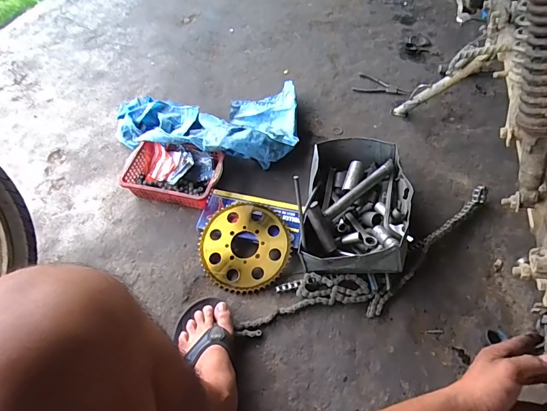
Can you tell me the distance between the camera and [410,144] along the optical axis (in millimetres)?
1036

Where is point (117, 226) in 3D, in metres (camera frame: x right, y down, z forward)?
(-0.375, 0.051, 0.905)

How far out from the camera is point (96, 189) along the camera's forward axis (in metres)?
0.969

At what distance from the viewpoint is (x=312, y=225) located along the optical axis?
784 mm

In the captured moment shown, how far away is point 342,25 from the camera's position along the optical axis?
1.382 m

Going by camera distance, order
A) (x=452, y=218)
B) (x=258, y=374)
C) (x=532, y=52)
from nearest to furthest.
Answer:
(x=532, y=52)
(x=258, y=374)
(x=452, y=218)

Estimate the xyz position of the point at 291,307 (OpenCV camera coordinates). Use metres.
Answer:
(0.037, 0.209, 0.774)

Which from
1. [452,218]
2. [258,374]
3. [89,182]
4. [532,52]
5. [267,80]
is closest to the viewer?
[532,52]

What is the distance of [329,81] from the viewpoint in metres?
1.194

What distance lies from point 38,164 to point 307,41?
941 mm

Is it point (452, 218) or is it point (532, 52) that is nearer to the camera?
point (532, 52)

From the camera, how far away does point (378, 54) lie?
126.9cm

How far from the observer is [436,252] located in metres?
0.834

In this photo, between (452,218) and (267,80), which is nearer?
(452,218)

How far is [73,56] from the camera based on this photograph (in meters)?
1.307

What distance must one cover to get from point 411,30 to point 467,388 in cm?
129.1

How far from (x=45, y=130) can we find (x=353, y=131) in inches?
34.50

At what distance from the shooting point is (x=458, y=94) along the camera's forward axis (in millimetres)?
1151

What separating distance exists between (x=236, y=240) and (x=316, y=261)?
0.193 m

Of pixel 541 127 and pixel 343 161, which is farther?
pixel 343 161

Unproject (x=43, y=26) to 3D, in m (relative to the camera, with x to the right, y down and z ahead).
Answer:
(-0.836, -0.648, 1.368)

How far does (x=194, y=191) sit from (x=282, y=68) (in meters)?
0.572

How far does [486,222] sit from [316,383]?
0.546 meters
